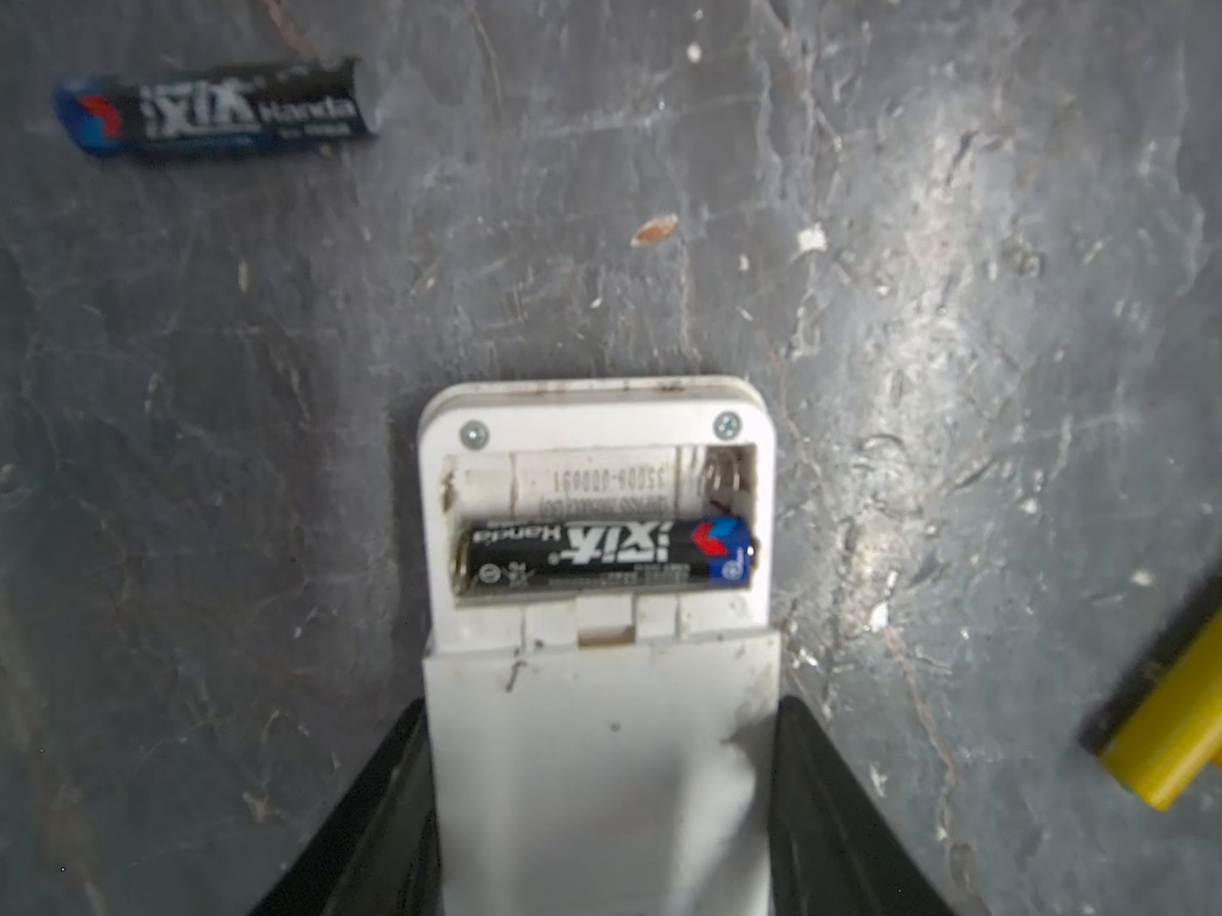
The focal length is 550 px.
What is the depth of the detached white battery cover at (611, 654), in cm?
8.4
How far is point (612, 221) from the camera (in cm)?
8.7
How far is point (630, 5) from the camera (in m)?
0.081
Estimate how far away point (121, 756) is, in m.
0.107
